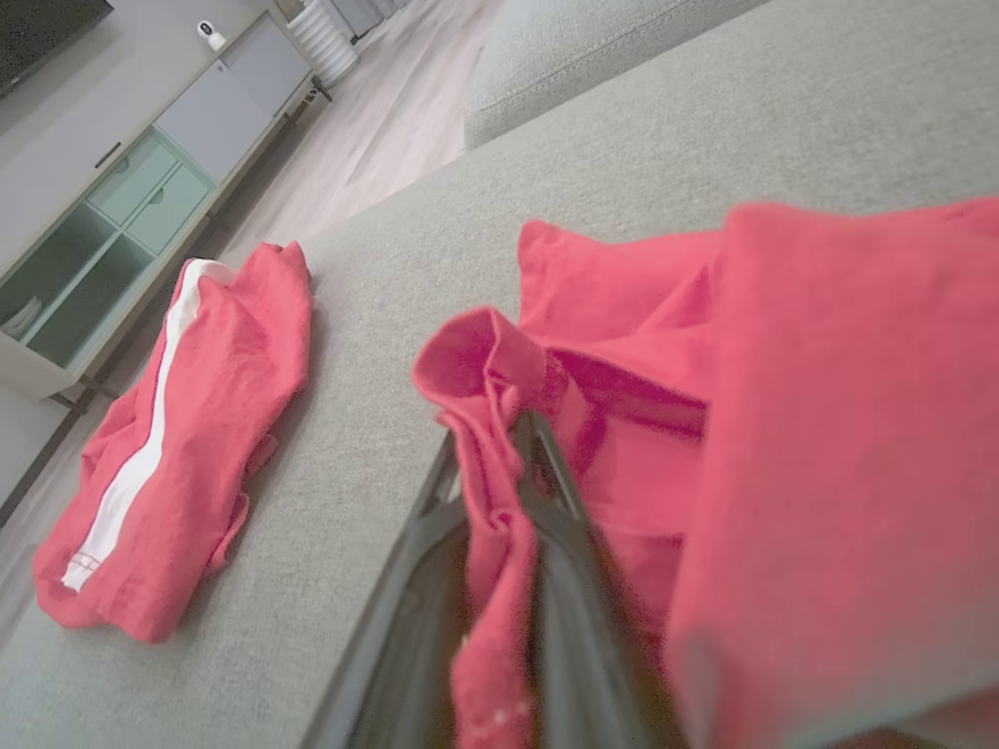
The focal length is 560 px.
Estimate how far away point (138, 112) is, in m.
2.438
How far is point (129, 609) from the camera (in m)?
0.232
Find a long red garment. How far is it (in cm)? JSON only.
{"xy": [155, 515], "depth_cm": 24.8}
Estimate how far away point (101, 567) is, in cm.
27.0
